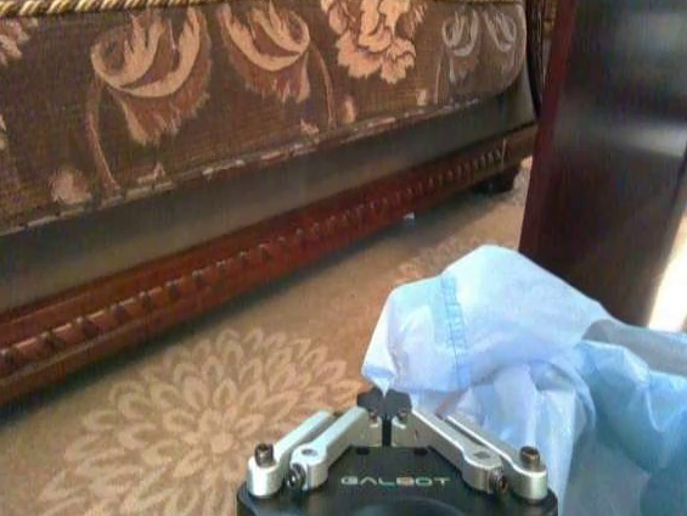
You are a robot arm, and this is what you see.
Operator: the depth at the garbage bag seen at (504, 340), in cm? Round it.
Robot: 21
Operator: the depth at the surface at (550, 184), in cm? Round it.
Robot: 59
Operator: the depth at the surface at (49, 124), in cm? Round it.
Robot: 43
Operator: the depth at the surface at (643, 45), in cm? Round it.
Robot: 71
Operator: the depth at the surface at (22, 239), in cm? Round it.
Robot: 50
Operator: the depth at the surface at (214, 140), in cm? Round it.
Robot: 54
